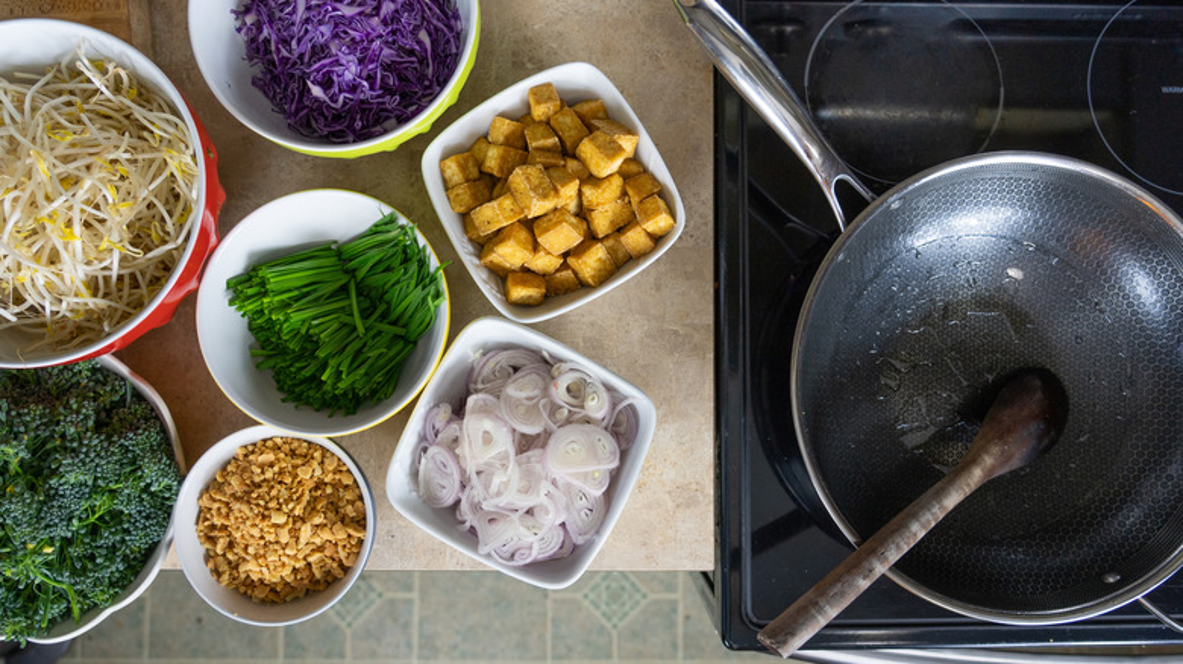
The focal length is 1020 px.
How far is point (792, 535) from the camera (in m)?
0.69
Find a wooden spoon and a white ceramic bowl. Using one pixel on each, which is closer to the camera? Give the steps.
Wooden spoon: pixel (982, 463), depth ≈ 61.6 cm
White ceramic bowl: pixel (166, 540), depth ≈ 68.9 cm
Compare the depths: 61.6 < 68.9
Answer: wooden spoon
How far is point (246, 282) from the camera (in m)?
0.67
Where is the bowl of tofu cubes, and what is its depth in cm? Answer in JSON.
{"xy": [552, 193], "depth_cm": 66.5}
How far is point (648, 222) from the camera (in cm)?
66.1
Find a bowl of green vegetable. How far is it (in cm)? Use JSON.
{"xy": [322, 311], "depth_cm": 67.7}
